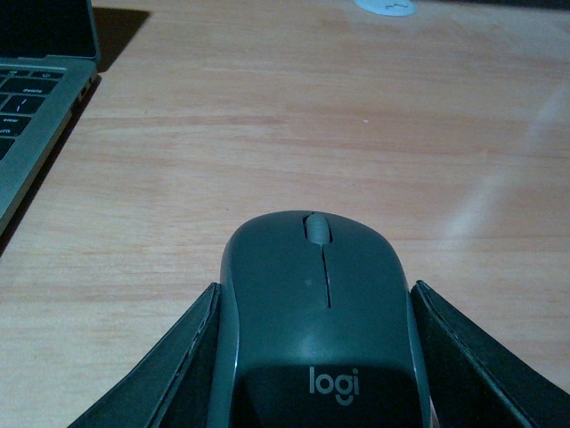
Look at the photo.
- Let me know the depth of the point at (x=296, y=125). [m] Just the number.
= 0.22
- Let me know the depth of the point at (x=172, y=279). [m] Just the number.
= 0.14
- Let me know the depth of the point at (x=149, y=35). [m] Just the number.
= 0.28
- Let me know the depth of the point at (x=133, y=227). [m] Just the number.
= 0.15
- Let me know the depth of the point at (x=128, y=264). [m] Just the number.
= 0.14
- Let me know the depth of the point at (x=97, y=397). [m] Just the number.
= 0.11
